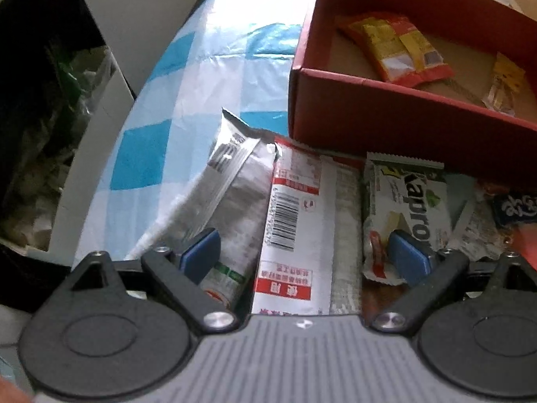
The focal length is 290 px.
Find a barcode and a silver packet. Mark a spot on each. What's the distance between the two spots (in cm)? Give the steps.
Barcode: pixel (283, 220), depth: about 15.0 cm
Silver packet: pixel (227, 183), depth: about 15.5 cm
Offset across the image: about 3.6 cm
Depth offset = 15.5 - 15.0 = 0.5 cm
Straight-line distance = sqrt(offset across the image^2 + depth offset^2) = sqrt(3.6^2 + 0.5^2) = 3.6 cm
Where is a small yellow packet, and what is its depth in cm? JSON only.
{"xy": [503, 79], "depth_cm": 24.8}
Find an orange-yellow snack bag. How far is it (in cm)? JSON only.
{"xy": [395, 46], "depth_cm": 23.4}
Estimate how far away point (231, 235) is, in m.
0.144
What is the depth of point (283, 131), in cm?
20.4
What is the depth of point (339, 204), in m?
0.164
